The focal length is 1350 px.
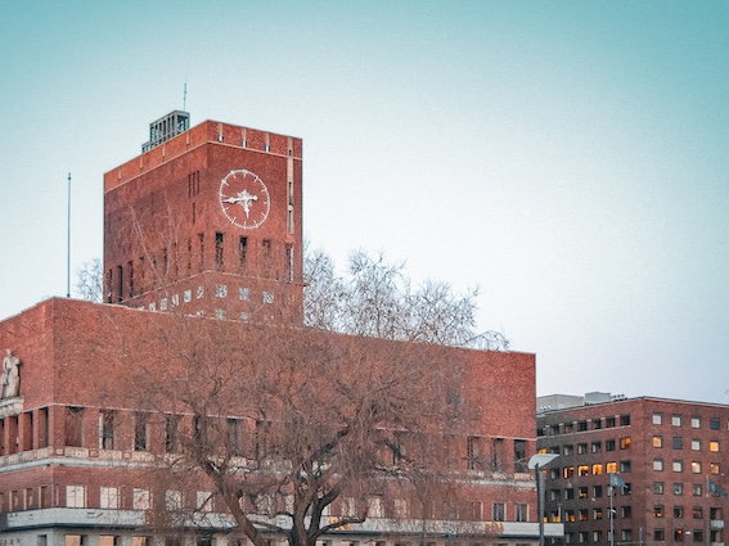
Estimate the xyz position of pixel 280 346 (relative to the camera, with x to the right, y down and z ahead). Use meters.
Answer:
(-3.11, 2.73, 50.21)

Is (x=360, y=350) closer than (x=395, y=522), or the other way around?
(x=360, y=350)

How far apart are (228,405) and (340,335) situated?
4994 millimetres

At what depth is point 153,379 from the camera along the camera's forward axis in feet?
167

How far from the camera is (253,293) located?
53.4m

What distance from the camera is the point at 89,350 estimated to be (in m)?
58.0

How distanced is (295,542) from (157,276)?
12.0m

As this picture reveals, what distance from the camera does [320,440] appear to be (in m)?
50.3

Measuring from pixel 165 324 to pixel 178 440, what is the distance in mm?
4693

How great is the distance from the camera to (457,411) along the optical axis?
53.2 metres

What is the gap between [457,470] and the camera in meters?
56.2

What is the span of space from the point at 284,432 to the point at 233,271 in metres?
10.5

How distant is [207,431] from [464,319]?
11.2m

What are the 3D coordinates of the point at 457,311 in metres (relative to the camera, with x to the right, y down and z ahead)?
(3.68, 1.54, 53.92)

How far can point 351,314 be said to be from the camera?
173 feet

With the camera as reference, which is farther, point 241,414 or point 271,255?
point 271,255

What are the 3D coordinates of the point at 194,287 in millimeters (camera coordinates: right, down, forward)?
(-6855, 572, 54390)

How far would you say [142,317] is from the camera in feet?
204

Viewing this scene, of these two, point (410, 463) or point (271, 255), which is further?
point (271, 255)

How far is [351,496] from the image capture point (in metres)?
51.6

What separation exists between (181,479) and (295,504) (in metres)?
4.48
